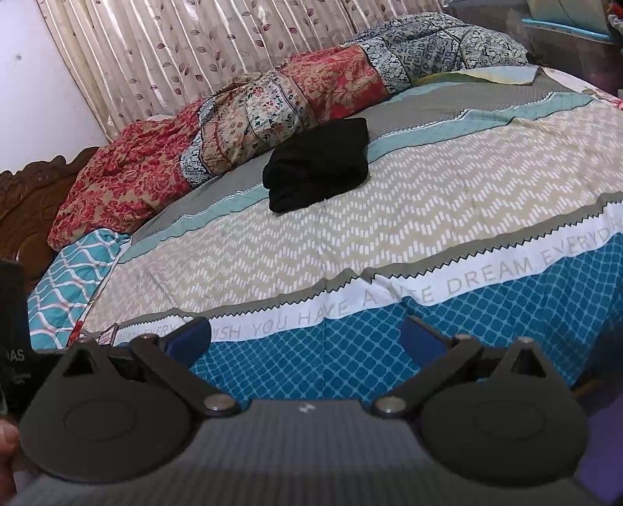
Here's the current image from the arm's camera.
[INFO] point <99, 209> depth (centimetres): 84.3
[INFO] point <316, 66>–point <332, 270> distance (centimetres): 64.1
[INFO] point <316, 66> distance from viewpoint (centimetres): 68.9
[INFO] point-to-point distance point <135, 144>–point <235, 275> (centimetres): 100.7
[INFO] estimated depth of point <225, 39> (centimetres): 105.7
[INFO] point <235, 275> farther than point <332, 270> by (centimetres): 8.8
